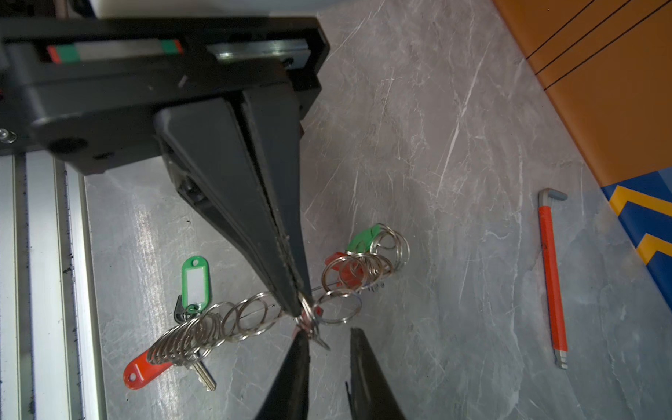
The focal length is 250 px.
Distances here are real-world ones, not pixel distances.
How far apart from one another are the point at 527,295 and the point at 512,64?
15.38 inches

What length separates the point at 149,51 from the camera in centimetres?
7.1

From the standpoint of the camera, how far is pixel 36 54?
0.059 meters

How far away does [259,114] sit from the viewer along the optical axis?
8.4cm

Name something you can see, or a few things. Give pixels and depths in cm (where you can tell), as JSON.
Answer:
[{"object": "green-tagged key", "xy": [194, 279], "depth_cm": 23.5}, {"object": "orange-tagged key", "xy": [142, 368]}]

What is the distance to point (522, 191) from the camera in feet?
1.258

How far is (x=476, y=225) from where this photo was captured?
0.343 meters

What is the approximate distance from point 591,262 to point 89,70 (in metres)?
0.559

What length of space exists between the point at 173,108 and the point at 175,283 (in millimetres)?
212

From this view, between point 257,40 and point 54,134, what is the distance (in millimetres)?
68

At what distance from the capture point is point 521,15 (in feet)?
1.640

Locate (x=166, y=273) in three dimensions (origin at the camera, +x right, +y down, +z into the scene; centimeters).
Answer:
(-15.9, 5.6, 23.1)

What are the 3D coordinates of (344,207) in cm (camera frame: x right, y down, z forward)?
(0.9, -0.4, 29.7)

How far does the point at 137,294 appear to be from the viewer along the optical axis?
0.725 ft

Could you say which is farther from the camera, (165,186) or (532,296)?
(532,296)

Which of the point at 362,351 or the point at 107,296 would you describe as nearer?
the point at 362,351

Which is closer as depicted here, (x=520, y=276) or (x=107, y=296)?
(x=107, y=296)

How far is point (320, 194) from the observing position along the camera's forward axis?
293 mm
